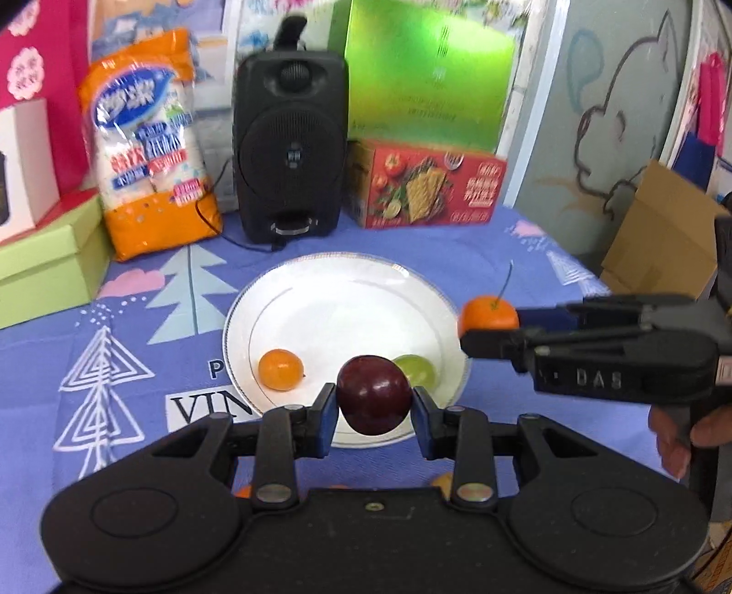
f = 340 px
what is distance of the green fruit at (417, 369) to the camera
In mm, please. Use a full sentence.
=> Looking through the camera, the green fruit at (417, 369) is about 241 millimeters away.
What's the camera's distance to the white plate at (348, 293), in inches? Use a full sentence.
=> The camera is separated from the white plate at (348, 293) by 13 inches.
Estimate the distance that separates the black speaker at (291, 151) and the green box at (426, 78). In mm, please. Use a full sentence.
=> The estimated distance from the green box at (426, 78) to the black speaker at (291, 151) is 216 millimeters.
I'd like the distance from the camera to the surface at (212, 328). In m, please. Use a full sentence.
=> The distance between the lens and the surface at (212, 328) is 0.28 meters.
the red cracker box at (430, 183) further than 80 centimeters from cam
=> No
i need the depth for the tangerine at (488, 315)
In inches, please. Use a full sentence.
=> The camera sees the tangerine at (488, 315) at a depth of 7 inches.
